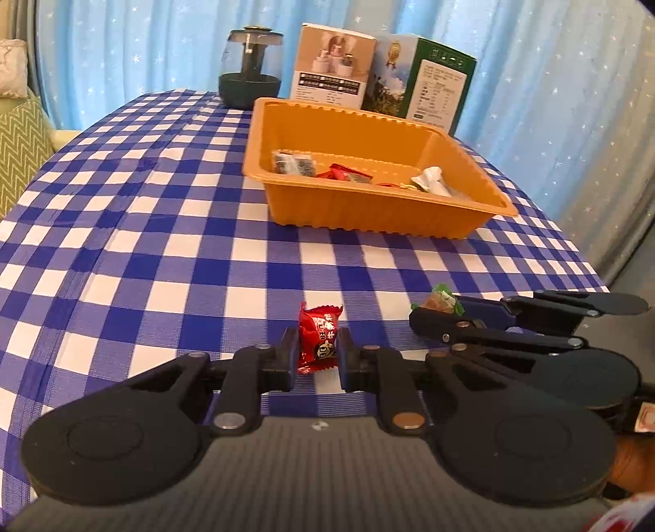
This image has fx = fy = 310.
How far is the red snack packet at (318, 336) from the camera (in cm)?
16.2
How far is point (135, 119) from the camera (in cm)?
42.8
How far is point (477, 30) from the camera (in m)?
0.546
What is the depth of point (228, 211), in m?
0.279
